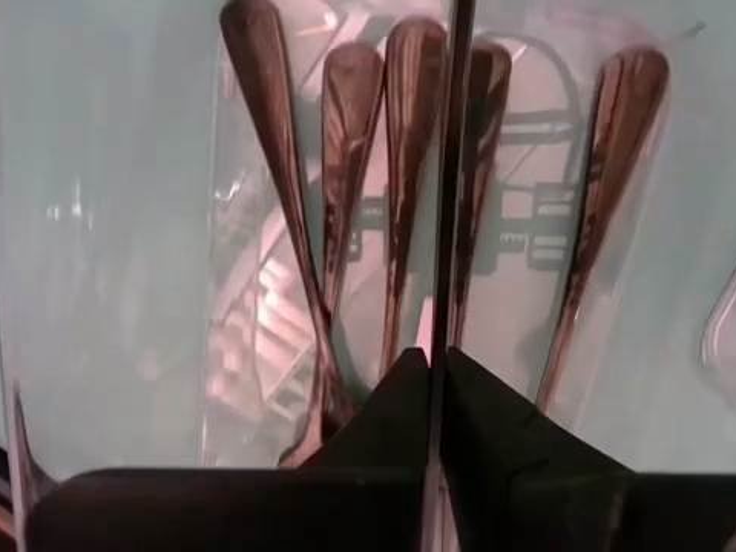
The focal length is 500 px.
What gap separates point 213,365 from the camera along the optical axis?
19.9 cm

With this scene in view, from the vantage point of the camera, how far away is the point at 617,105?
0.518ft

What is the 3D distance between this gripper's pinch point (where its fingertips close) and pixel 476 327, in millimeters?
79

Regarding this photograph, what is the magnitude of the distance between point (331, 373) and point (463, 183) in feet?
0.283

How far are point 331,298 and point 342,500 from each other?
0.150 metres

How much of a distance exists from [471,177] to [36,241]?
168 mm

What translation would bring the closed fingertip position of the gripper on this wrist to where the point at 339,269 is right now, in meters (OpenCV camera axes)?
(-0.023, -0.023, 0.072)

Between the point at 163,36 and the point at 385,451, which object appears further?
the point at 163,36

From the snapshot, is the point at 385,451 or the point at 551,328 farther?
the point at 551,328

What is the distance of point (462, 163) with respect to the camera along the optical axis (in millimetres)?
167

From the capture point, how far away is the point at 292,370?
19.4cm

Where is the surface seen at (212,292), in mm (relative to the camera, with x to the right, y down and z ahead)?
(-59, 6, 191)

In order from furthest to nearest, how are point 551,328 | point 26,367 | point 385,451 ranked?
point 26,367, point 551,328, point 385,451

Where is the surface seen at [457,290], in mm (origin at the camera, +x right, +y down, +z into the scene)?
(33, 5, 179)

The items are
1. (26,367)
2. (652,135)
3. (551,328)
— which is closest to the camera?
(652,135)

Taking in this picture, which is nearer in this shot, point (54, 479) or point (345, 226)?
point (345, 226)

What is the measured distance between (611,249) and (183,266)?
156mm

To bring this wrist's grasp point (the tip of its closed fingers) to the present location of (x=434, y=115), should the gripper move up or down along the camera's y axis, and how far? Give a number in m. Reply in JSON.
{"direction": "up", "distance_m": 0.073}

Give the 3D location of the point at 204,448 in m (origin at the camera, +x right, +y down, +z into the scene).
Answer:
(-0.069, 0.073, 0.210)

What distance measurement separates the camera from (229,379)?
7.86 inches

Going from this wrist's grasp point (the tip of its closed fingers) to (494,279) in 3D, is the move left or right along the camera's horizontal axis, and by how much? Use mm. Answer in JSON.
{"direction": "right", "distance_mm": 32}

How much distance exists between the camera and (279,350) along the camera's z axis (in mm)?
193

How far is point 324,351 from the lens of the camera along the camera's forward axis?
0.190m

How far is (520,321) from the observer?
181 millimetres

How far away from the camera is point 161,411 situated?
0.682 ft

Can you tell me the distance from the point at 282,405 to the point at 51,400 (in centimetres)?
10.2

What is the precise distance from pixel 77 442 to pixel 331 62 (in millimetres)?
191
